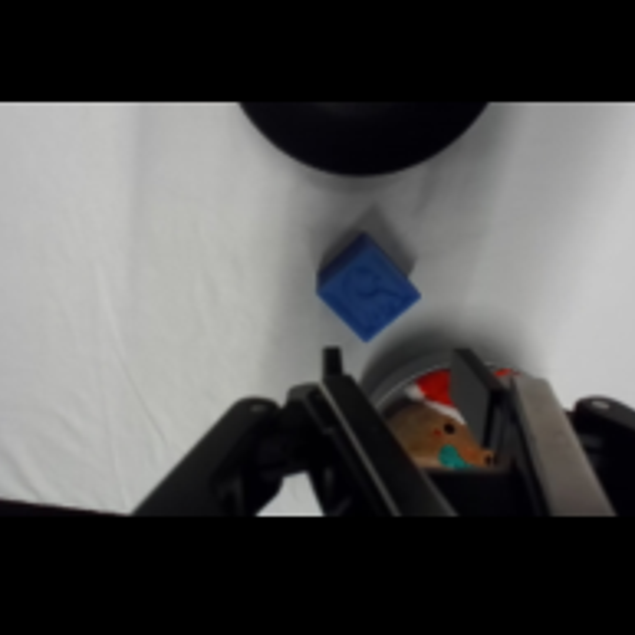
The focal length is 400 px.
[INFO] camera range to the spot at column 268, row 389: 0.37 meters
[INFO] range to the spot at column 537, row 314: 0.34 meters
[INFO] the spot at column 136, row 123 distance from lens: 0.30 meters
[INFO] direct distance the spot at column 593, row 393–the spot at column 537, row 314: 0.10 meters
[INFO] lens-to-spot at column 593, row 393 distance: 0.37 meters
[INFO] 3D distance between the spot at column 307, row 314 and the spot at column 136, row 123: 0.20 meters
